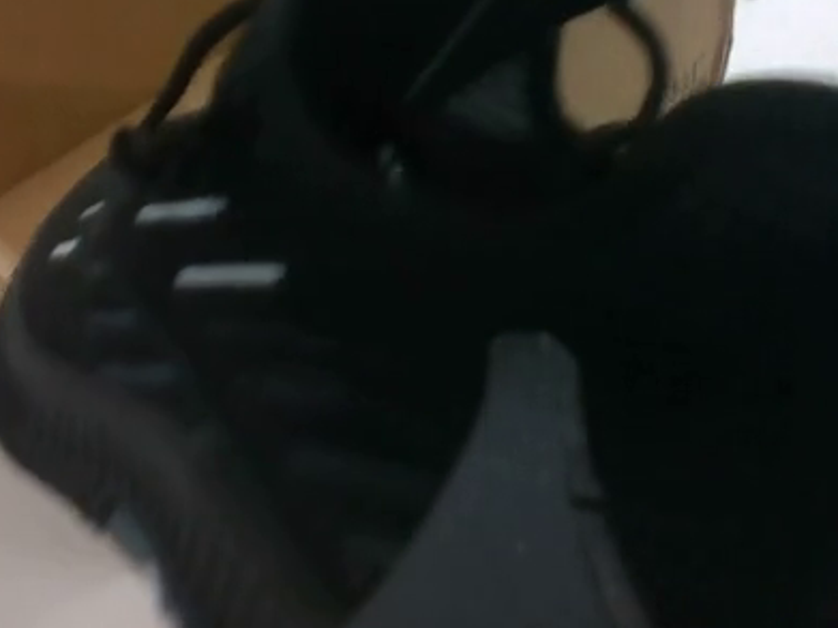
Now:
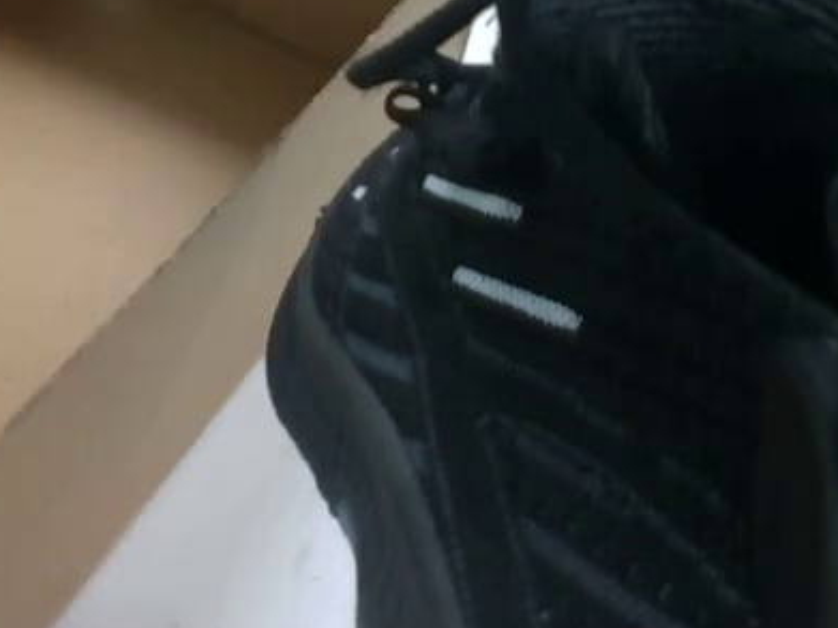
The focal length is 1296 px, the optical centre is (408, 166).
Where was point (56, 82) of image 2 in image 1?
hidden
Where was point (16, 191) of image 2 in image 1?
hidden
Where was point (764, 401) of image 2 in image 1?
on the gripper
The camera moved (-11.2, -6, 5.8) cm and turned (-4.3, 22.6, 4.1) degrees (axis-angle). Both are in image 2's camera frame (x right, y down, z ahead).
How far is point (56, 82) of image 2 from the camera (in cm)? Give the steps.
Match in image 1: hidden, so can't triangulate
Estimated depth ≈ 50.9 cm
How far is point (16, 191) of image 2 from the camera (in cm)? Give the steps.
Match in image 1: hidden, so can't triangulate
Estimated depth ≈ 47.1 cm
